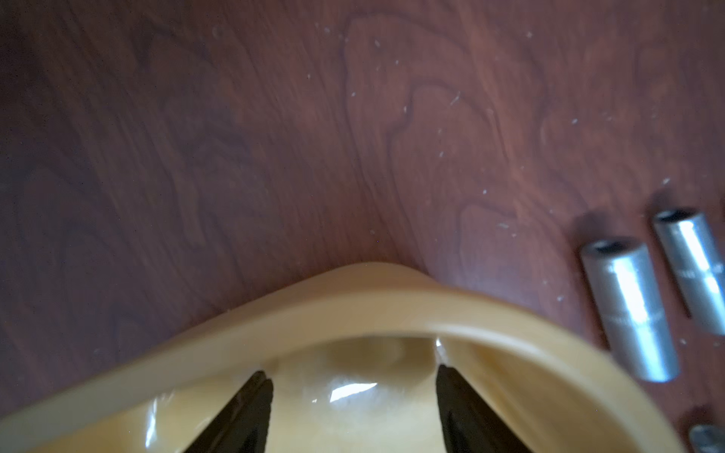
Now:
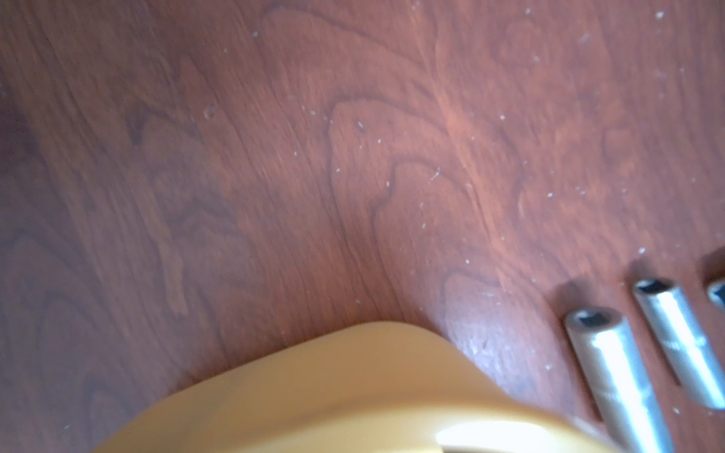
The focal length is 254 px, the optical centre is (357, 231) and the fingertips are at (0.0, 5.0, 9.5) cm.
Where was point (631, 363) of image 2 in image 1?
[645, 286]
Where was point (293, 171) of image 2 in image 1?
[307, 95]
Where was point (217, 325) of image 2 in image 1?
[234, 255]
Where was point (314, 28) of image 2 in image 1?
out of view
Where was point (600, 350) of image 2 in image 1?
[615, 274]
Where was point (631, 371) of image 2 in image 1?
[644, 294]
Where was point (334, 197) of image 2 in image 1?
[349, 124]
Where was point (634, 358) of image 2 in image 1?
[648, 282]
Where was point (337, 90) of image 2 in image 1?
[353, 5]
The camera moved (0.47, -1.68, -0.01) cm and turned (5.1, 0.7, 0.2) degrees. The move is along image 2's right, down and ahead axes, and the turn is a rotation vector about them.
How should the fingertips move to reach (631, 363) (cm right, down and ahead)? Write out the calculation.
Match in image 1: (645, 286)
Lens distortion: small, but non-square pixels can throw off triangulation
Estimated depth ~ 8.7 cm
Right of the camera ~ 9.5 cm
Down from the camera ~ 4.2 cm
From the fingertips = (right, down, depth) - fingertips = (9.5, 4.2, 8.7) - (0.0, 5.0, 9.5) = (9.5, -0.8, -0.8) cm
Between the fingers? no
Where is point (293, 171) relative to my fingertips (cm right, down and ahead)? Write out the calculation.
Match in image 1: (307, 95)
Lens distortion: small
Corrected for the turn = (307, 95) rotated by (-5.1, -0.7, -0.2) degrees = (306, 123)
Shift in y = 123 - 171 = -48 px
Pixels from centre = 123 - 231 = -108 px
Depth = (focal length * move down - pixels from centre * move ahead) / shift = (254 * (-1.68) - (-108) * (-0.01)) / (-48) = (-426.72 - 1.08) / (-48) = -427.8 / (-48) = 8.9 cm
Right of the camera = (x - centre x) * depth / focal length = (293 - 357) * 8.9 / 254 = -2.2 cm
Down from the camera = (y - centre y) * depth / focal length = (171 - 231) * 8.9 / 254 = -2.1 cm
From the fingertips = (right, down, depth) - fingertips = (-2.2, -2.1, 8.9) - (0.0, 5.0, 9.5) = (-2.2, -7.1, -0.6) cm
Between the fingers? no
